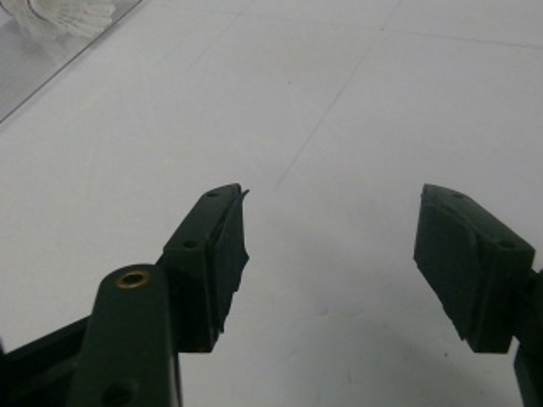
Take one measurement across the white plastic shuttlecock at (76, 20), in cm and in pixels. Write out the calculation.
Real size ≈ 8.0 cm
Edge pixels: (17, 20), (111, 20)
Size in pixels = 111 - 17 = 94 px
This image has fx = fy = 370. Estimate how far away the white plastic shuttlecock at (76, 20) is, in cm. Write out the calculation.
Depth = focal length × real size / size in pixels = 370 × 8.0 / 94 = 31.5 cm
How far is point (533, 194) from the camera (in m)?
0.16
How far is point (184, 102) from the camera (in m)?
0.25
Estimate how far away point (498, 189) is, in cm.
16.1
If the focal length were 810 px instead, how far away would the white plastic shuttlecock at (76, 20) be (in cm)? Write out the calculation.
Depth = focal length × real size / size in pixels = 810 × 8.0 / 94 = 68.9 cm
